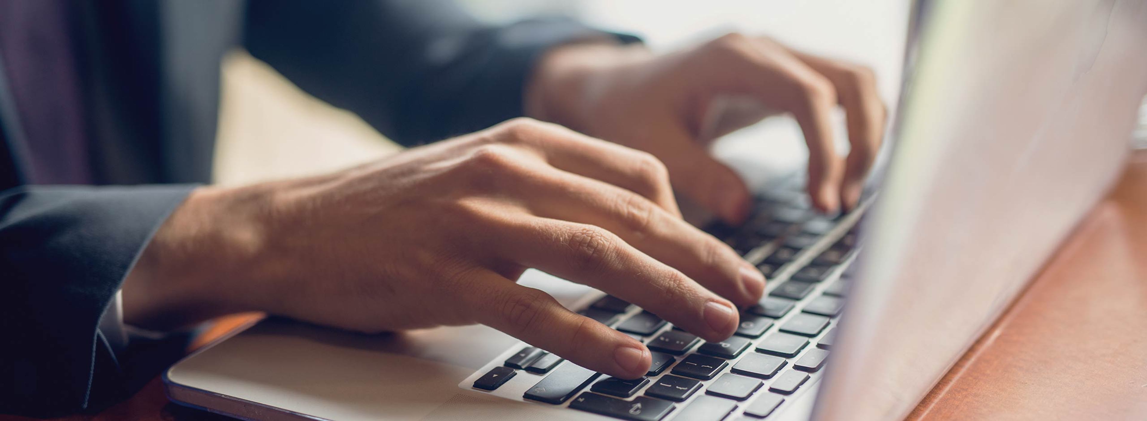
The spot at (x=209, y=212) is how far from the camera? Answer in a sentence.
The spot at (x=209, y=212) lies at roughly 30.9 centimetres from the camera.
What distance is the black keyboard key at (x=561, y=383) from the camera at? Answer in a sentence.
By my estimate, the black keyboard key at (x=561, y=383) is 23.6 centimetres from the camera.
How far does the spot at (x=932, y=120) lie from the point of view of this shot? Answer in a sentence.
From the lens, the spot at (x=932, y=120) is about 16.7 centimetres away.
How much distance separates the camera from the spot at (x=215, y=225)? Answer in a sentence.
In this image, the depth of the spot at (x=215, y=225) is roughly 30.3 centimetres.
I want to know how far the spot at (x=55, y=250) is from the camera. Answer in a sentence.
Seen from the camera, the spot at (x=55, y=250) lies at a depth of 27.4 centimetres.
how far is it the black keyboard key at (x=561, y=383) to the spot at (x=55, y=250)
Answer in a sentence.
Measured point to point, the black keyboard key at (x=561, y=383) and the spot at (x=55, y=250) are 16.0 centimetres apart.
